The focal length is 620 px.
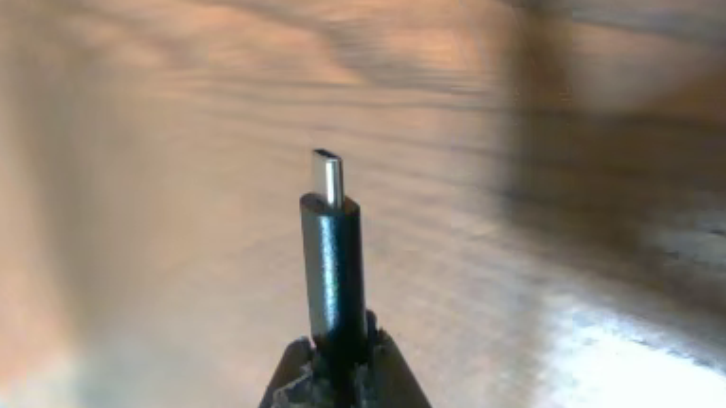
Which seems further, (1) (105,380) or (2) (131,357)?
(1) (105,380)

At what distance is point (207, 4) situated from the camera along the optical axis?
0.525 ft

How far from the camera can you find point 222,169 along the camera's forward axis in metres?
0.175

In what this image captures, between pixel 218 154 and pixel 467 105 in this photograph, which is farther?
pixel 218 154

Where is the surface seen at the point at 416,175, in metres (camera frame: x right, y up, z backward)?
(0.010, 0.006, -0.121)

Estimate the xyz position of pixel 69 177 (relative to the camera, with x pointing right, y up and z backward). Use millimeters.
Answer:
(-140, 13, -284)

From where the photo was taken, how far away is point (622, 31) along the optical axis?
0.086 meters

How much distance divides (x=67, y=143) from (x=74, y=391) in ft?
0.580

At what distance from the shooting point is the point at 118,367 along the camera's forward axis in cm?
29.4

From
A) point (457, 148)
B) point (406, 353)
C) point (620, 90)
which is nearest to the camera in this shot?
point (620, 90)

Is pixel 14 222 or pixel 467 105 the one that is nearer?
pixel 467 105

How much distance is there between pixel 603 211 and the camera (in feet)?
0.311

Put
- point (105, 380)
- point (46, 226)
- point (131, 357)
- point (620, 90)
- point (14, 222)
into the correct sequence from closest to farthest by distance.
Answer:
1. point (620, 90)
2. point (131, 357)
3. point (105, 380)
4. point (46, 226)
5. point (14, 222)

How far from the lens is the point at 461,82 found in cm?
10.7

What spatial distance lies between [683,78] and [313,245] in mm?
54

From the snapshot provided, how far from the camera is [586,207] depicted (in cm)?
9.7

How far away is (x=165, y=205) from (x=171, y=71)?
1.96 inches

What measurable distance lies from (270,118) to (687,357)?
10.2cm

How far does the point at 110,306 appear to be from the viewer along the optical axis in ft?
0.921

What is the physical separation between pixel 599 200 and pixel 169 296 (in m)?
0.173

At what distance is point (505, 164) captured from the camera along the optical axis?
0.105m

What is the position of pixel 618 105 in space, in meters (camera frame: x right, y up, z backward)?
(0.036, 0.014, -0.089)
